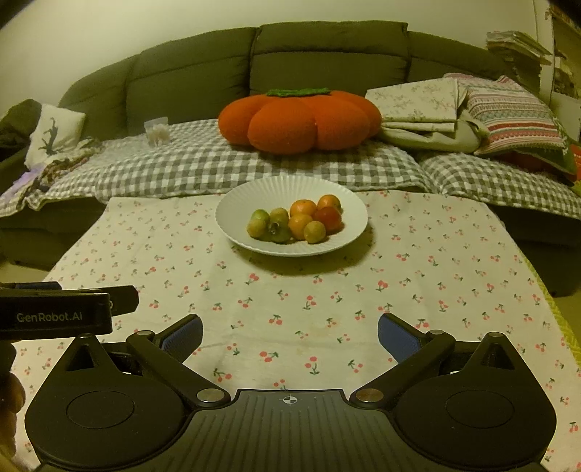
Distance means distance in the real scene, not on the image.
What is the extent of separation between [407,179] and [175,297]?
16.22 inches

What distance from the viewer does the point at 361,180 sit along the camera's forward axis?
1.503ft

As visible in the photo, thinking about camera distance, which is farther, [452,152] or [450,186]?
[452,152]

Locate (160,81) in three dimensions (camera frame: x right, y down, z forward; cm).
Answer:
(-53.1, -68.7, 85.0)

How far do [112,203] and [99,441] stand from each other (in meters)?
0.583

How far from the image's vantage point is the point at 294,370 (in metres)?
0.219

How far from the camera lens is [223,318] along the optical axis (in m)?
0.269

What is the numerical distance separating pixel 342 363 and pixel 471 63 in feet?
3.715

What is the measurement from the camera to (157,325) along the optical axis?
26.1 centimetres

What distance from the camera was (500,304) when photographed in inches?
9.78

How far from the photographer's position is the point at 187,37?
87.2 centimetres

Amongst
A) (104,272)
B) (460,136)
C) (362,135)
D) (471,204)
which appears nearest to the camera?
(104,272)

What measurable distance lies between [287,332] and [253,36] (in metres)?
1.096

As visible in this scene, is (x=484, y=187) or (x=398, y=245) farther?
(x=484, y=187)

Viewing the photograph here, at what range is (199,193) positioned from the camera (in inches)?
19.08

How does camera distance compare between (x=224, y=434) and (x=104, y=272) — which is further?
(x=104, y=272)

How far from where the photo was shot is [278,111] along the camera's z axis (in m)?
0.447

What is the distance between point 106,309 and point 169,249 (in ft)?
0.860

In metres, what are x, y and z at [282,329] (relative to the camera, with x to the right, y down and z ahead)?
(-0.009, 0.076, 0.257)

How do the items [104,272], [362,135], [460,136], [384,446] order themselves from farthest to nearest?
[460,136] → [362,135] → [104,272] → [384,446]

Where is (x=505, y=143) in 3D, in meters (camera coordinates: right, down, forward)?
(0.498, -0.251, 0.446)

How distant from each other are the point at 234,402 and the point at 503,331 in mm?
299

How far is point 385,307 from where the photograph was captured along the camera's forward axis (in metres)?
0.268
